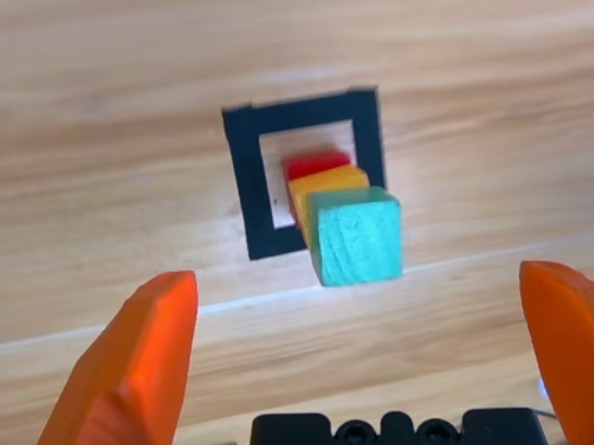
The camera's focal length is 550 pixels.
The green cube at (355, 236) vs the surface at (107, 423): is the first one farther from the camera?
yes
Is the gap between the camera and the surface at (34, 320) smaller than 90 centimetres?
yes
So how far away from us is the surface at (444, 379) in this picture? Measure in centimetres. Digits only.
42
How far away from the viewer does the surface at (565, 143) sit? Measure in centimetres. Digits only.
39
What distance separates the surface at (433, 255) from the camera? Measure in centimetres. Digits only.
40
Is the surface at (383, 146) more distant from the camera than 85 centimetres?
no
